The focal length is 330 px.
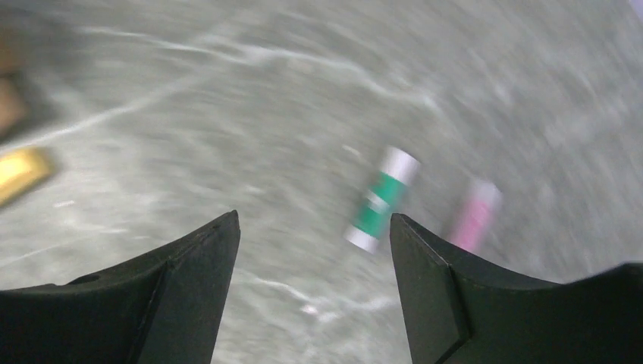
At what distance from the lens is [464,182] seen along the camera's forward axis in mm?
279

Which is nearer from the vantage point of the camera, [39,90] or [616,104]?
[39,90]

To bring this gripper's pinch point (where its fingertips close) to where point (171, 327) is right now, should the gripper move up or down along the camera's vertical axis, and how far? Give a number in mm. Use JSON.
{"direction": "down", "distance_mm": 20}

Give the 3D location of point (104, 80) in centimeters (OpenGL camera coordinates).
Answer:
(-16.4, 7.3, -24.0)

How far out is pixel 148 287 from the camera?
0.074 meters

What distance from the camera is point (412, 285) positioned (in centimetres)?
11.2

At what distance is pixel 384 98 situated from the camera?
267 millimetres

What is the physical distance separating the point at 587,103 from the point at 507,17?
0.105 metres

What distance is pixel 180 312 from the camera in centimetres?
9.0

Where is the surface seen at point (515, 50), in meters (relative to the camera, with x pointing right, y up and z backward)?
(0.161, 0.111, -0.278)

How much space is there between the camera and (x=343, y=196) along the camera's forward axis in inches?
10.49

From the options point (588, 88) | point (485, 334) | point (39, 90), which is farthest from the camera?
point (588, 88)

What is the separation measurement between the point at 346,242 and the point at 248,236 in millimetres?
79

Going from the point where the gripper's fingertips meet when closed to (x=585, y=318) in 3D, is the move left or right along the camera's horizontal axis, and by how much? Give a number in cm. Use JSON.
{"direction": "right", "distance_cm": 3.9}

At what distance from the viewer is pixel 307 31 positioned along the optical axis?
0.840ft

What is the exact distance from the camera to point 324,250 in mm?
267

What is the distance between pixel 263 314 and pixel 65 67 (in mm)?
237

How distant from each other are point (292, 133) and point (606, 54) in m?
0.287

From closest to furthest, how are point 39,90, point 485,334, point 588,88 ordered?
1. point 485,334
2. point 39,90
3. point 588,88

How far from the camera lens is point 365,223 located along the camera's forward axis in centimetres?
26.8

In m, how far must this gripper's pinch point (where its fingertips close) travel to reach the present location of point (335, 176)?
0.118

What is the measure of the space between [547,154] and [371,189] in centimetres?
16.2

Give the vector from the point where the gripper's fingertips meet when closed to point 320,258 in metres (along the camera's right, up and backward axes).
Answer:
(0.000, -0.045, -0.118)

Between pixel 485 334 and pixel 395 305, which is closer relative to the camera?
pixel 485 334

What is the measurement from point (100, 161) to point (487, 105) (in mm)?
311

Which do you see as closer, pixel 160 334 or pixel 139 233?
pixel 160 334

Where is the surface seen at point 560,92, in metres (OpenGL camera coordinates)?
(0.204, 0.077, -0.285)
